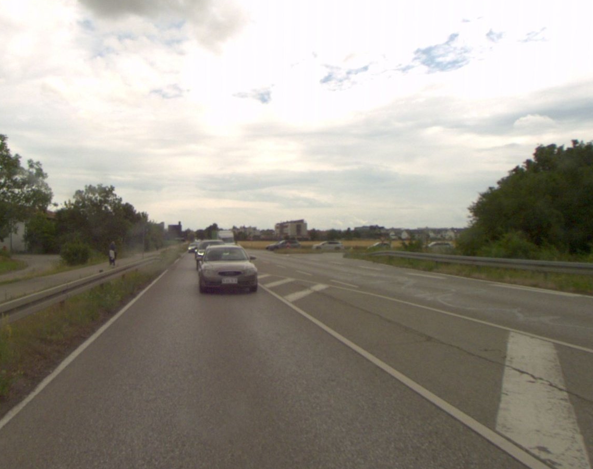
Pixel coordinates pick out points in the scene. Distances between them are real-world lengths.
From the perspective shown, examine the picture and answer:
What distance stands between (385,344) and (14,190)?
17591mm

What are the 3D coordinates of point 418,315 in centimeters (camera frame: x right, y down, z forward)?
(233, 169, 1058)

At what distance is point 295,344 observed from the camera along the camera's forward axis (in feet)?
24.8

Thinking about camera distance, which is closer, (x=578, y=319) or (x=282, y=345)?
(x=282, y=345)

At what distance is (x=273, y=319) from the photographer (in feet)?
32.9

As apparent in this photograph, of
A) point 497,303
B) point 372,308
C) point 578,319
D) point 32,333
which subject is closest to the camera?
point 32,333

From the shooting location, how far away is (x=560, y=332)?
9.02 meters

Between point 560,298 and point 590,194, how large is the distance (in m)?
19.6

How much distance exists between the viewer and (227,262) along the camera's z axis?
16815mm

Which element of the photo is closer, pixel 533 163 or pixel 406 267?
pixel 406 267

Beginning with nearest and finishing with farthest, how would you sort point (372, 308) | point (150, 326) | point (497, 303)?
point (150, 326)
point (372, 308)
point (497, 303)

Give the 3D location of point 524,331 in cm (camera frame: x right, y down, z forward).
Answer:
(368, 166, 904)

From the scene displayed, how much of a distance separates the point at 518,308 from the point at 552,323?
5.99ft

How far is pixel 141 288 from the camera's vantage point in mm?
15306

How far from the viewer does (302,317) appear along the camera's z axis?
33.4 ft

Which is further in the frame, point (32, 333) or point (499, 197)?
point (499, 197)

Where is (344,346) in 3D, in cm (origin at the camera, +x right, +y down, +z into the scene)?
(63, 174, 766)

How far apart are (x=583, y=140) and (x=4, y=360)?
154 feet

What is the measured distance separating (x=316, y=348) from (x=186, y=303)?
5946mm

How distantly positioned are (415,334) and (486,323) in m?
1.88

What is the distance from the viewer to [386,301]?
12.6 m

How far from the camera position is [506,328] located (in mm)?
9243

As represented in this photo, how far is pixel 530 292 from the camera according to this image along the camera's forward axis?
48.7 feet
